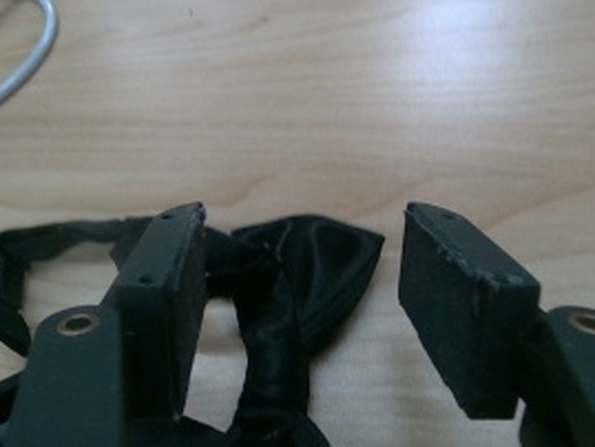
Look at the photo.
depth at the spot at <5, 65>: 236 millimeters.
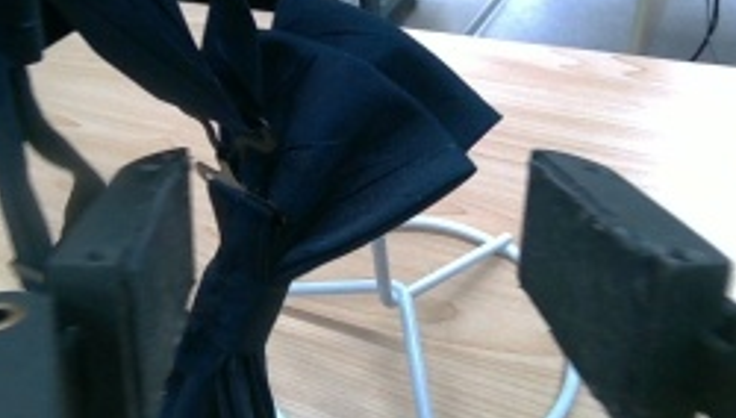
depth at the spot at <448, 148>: 114 millimeters.
